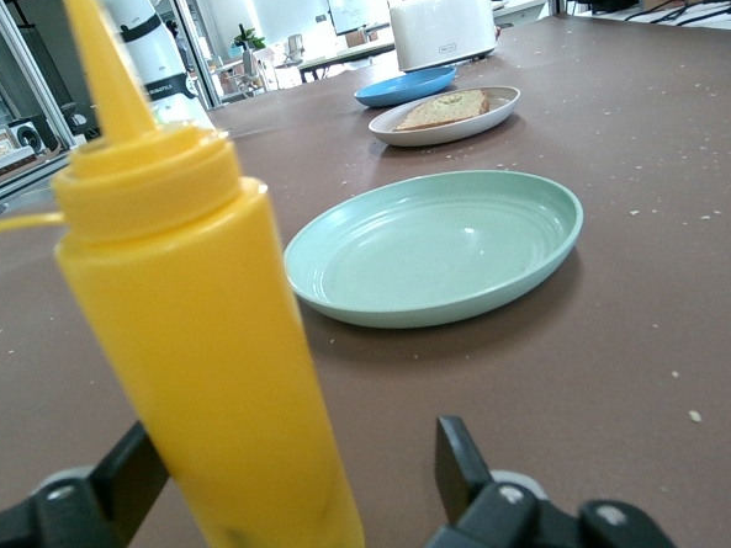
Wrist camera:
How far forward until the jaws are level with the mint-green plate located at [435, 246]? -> 18.5 cm
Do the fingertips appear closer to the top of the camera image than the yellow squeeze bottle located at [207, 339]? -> no
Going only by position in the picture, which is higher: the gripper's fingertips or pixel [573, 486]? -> the gripper's fingertips
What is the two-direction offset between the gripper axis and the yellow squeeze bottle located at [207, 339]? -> left by 1.6 cm, then up by 5.0 cm
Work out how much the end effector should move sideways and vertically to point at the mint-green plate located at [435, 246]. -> right by 8.1 cm, then up by 4.4 cm
